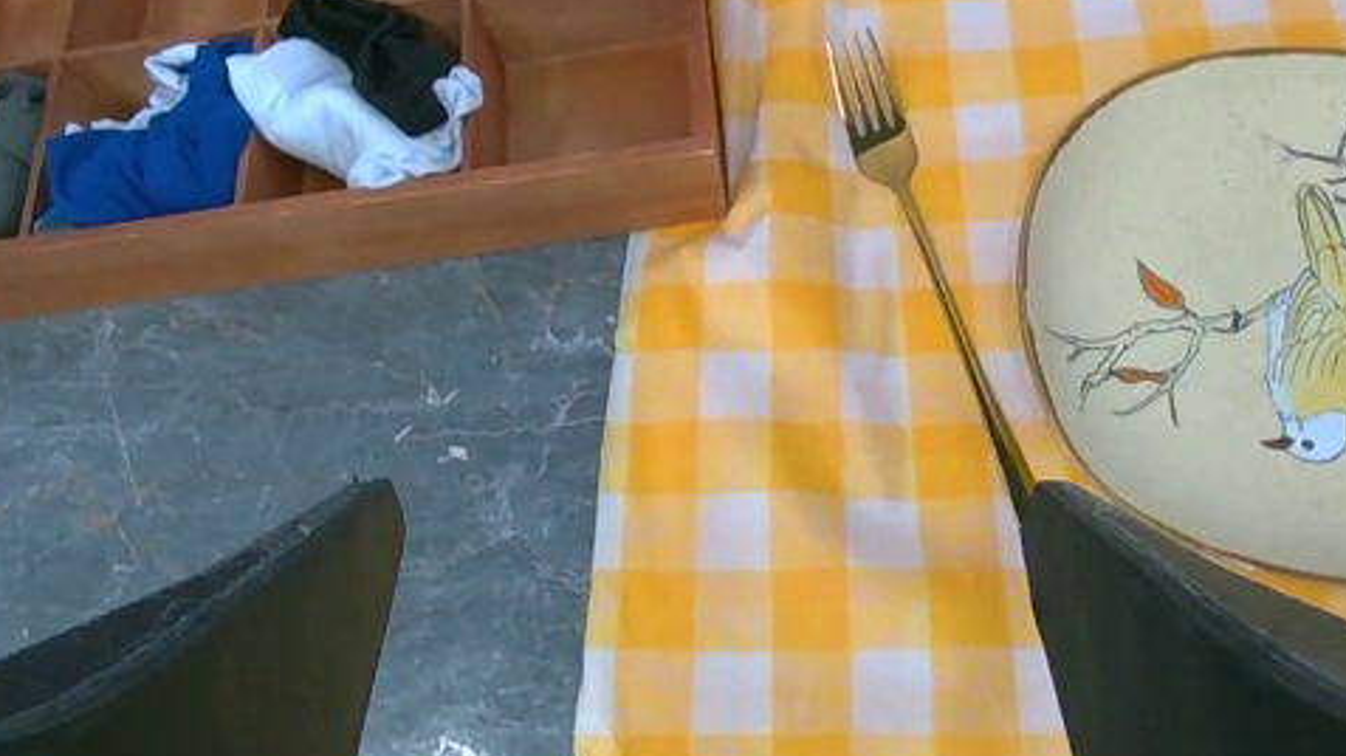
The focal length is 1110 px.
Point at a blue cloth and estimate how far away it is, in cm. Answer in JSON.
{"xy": [176, 165], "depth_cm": 40.6}
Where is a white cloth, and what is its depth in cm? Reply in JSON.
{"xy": [294, 91], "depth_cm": 40.9}
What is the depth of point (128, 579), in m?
0.40
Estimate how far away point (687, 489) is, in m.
0.38
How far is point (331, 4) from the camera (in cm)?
41.4
